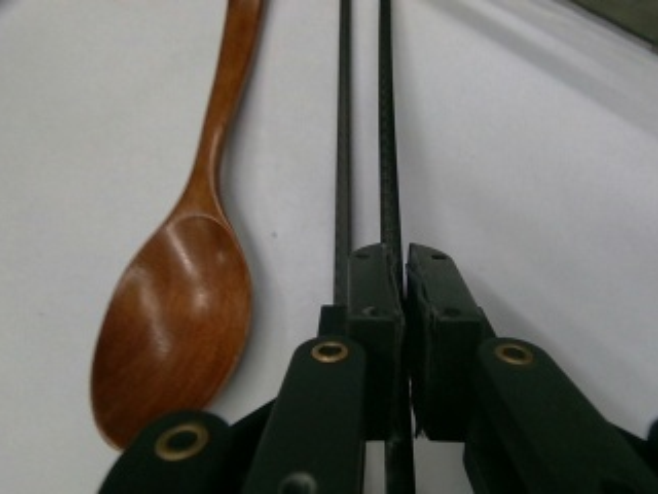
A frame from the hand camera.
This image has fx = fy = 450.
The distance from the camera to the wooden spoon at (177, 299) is 13 centimeters.
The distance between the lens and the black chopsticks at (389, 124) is 15 centimeters.
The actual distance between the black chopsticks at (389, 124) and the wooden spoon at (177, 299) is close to 9 centimeters.
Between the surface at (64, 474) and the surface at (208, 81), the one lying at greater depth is the surface at (208, 81).
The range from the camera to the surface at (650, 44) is 15 centimeters.
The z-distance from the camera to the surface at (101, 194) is 16 centimeters.
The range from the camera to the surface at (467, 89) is 15 centimeters.
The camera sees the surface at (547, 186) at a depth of 13 centimeters.
